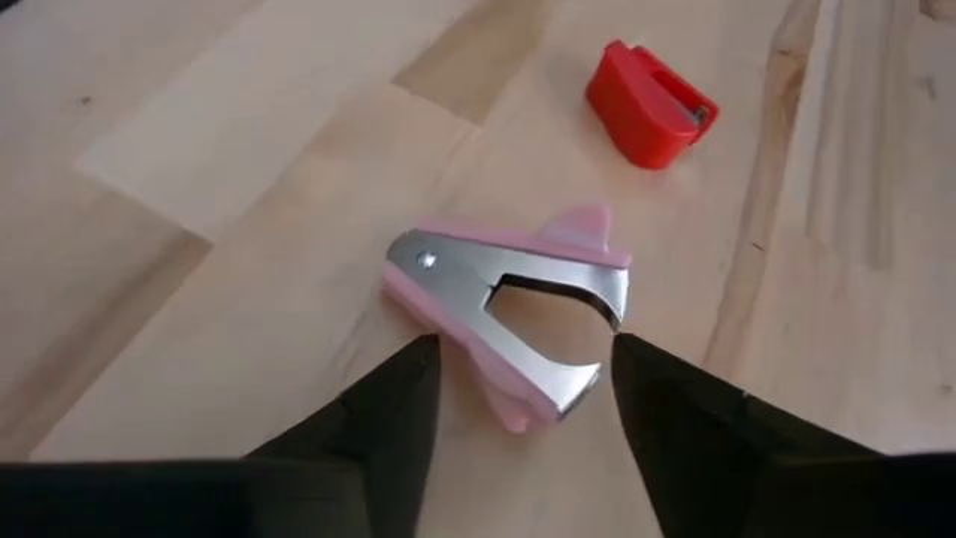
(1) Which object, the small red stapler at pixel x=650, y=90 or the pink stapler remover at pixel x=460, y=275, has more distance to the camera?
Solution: The small red stapler.
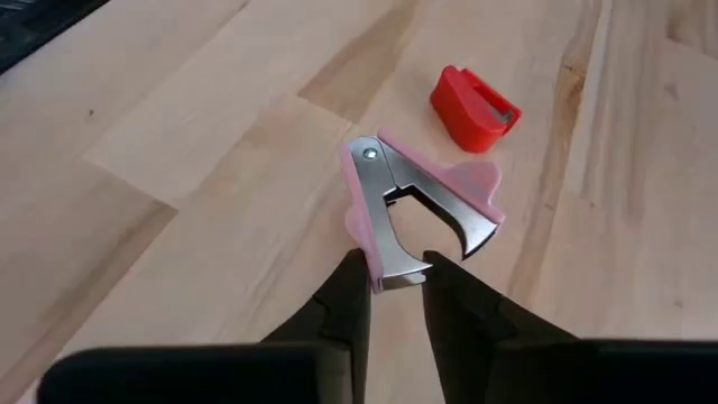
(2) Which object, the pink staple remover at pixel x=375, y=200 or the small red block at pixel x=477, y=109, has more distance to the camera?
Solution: The small red block.
